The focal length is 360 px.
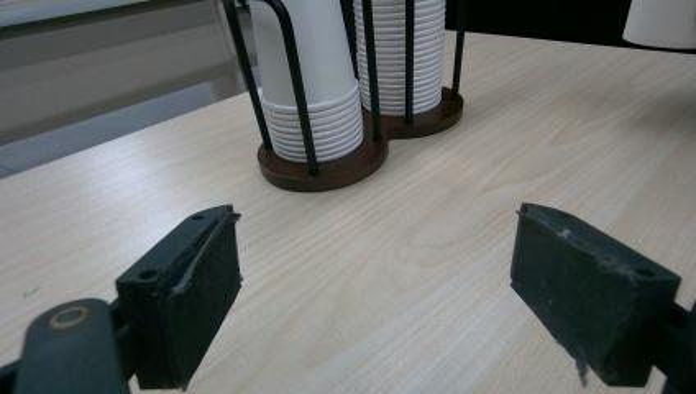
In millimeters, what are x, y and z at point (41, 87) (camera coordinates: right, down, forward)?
(-1004, -361, 1157)

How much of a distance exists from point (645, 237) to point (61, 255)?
1.138ft

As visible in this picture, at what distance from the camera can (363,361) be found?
151 millimetres

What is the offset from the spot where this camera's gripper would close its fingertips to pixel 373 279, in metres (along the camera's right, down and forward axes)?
(0.003, 0.035, 0.072)

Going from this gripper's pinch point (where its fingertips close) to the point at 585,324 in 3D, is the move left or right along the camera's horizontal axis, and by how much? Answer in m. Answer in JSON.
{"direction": "right", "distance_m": 0.034}

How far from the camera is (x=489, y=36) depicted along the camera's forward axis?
0.527m

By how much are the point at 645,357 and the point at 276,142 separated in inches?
9.52

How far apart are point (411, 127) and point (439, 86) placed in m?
0.052

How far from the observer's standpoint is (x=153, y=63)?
1315 millimetres

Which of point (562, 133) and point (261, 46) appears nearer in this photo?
point (261, 46)

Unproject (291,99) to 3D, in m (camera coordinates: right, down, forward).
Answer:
(-0.038, -0.065, 0.236)

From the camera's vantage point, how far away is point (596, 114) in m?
0.305

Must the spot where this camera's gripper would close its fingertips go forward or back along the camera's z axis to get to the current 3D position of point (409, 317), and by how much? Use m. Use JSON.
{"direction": "forward", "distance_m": 0.052}

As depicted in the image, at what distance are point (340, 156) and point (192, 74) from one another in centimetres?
138.2

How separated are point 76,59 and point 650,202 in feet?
5.015

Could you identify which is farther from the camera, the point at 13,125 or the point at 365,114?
the point at 13,125

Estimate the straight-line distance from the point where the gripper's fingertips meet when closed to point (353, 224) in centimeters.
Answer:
11.0

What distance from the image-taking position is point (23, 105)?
115.0 cm

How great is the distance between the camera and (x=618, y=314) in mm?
59

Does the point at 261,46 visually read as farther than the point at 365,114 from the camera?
No

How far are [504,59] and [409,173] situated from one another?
0.923ft

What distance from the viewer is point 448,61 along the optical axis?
45.8 centimetres

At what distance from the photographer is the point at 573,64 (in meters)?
0.405

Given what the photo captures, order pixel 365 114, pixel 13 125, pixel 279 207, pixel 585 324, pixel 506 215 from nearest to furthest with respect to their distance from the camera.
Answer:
pixel 585 324
pixel 506 215
pixel 279 207
pixel 365 114
pixel 13 125

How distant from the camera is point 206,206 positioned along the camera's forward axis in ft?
0.836

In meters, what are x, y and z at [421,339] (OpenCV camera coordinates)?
(0.032, 0.062, 0.156)

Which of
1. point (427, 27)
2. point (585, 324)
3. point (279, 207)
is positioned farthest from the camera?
point (427, 27)
